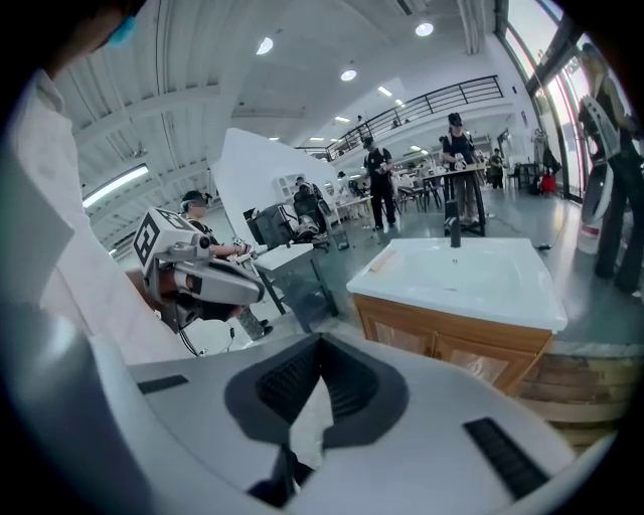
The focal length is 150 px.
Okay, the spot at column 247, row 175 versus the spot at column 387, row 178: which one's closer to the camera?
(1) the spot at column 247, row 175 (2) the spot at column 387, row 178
(2)
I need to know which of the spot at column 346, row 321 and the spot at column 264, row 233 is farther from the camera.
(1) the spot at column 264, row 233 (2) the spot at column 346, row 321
(1)
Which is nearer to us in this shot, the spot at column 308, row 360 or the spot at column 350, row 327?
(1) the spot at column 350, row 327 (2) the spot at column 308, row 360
(2)
